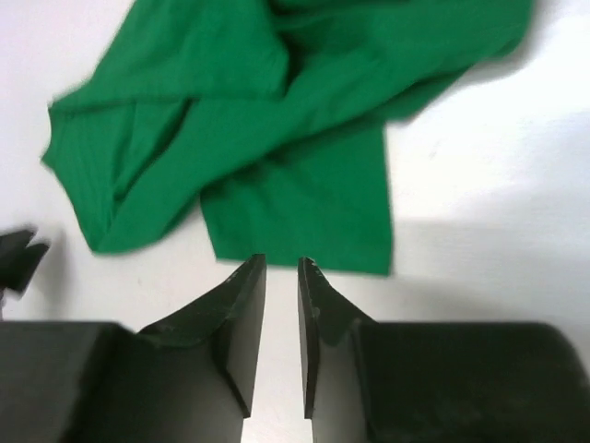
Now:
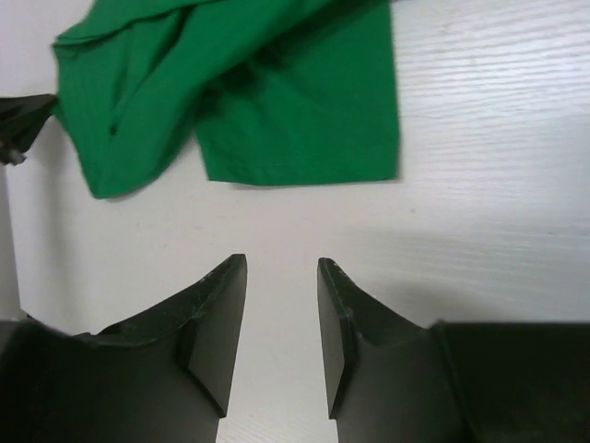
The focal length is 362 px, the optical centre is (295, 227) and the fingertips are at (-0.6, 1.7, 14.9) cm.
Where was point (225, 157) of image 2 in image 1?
[232, 238]
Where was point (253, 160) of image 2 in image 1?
[258, 244]
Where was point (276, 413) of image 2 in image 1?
out of view
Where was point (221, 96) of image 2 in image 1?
[227, 181]
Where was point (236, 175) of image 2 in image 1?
[242, 255]
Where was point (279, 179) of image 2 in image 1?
[283, 261]
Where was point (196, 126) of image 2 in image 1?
[202, 205]
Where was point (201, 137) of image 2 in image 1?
[207, 215]
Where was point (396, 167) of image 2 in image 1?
[390, 265]
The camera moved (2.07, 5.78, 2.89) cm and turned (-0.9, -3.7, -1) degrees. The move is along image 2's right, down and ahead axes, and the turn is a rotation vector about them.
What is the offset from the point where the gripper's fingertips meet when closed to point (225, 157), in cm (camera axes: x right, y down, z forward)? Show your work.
Same point in image 1: (232, 238)
Lens distortion: small
Without the rotation = (232, 238) rotated by (0.9, 3.7, 1) degrees = (256, 231)
Disparity in y = 231 − 157 = 74 px
Pixels from centre = 231 − 227 = 4 px
Depth = (focal length × move down − pixels from centre × move ahead) / disparity = (362 × 5.78 − 4 × 2.89) / 74 = (2092.36 − 11.56) / 74 = 2080.8 / 74 = 28.1 cm
Right of the camera = (x − centre x) × depth / focal length = (225 − 295) × 28.1 / 362 = -5.4 cm
Down from the camera = (y − centre y) × depth / focal length = (157 − 227) × 28.1 / 362 = -5.4 cm
From the fingertips = (right, down, depth) − fingertips = (-5.4, -5.4, 28.1) − (-0.6, 1.7, 14.9) = (-4.8, -7.1, 13.2) cm
Would the fingertips close on that exact spot? no
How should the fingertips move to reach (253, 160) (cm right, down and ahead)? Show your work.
Same point in image 1: (258, 244)
Lens distortion: small
Without the rotation = (258, 244) rotated by (0.9, 3.7, 1) degrees = (281, 238)
Disparity in y = 238 − 160 = 78 px
Pixels from centre = 238 − 227 = 11 px
Depth = (focal length × move down − pixels from centre × move ahead) / disparity = (362 × 5.78 − 11 × 2.89) / 78 = (2092.36 − 31.79) / 78 = 2060.57 / 78 = 26.4 cm
Right of the camera = (x − centre x) × depth / focal length = (253 − 295) × 26.4 / 362 = -3.1 cm
Down from the camera = (y − centre y) × depth / focal length = (160 − 227) × 26.4 / 362 = -4.9 cm
From the fingertips = (right, down, depth) − fingertips = (-3.1, -4.9, 26.4) − (-0.6, 1.7, 14.9) = (-2.5, -6.6, 11.5) cm
Would the fingertips close on that exact spot? no
